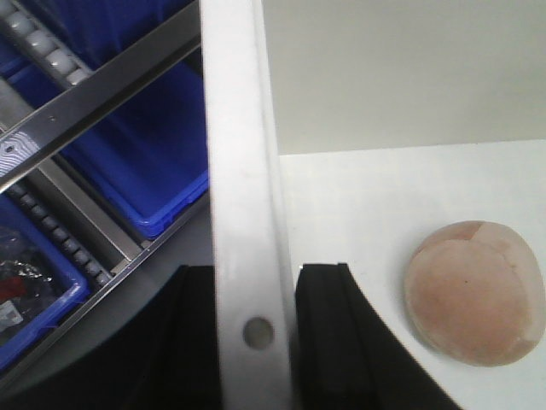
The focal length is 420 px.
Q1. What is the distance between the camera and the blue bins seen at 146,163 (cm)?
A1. 93.1 centimetres

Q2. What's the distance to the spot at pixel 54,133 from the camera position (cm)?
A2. 48.0 centimetres

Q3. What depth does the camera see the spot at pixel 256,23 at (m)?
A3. 0.110 metres

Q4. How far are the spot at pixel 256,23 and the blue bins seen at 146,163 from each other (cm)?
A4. 86.0 centimetres

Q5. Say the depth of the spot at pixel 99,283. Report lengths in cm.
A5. 91.5 centimetres

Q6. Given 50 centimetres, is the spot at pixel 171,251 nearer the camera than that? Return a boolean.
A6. false

